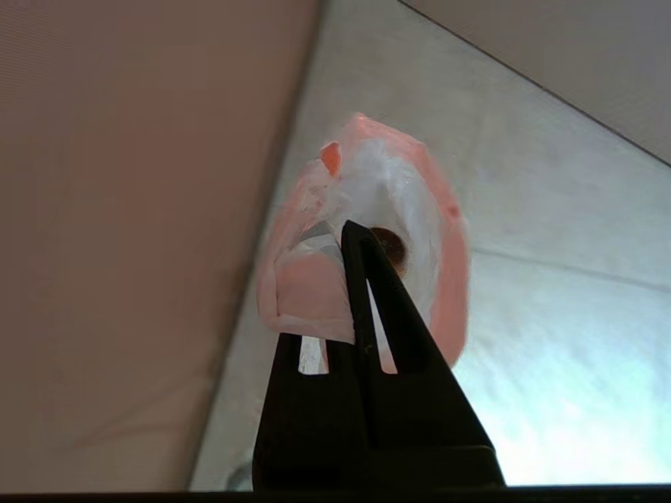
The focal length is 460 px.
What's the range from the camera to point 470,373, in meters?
0.653
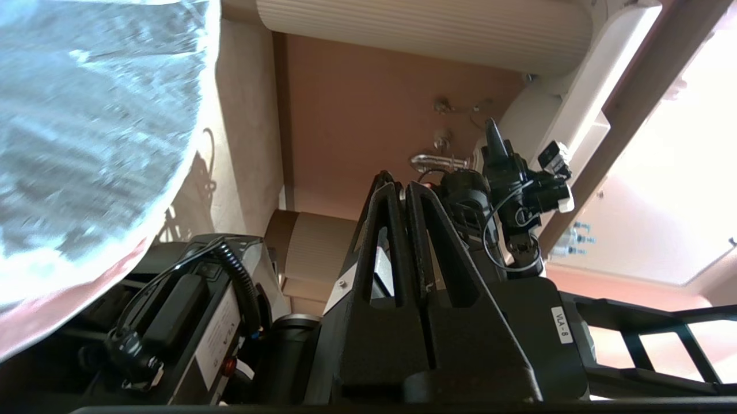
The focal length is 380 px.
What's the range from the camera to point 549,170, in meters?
0.573
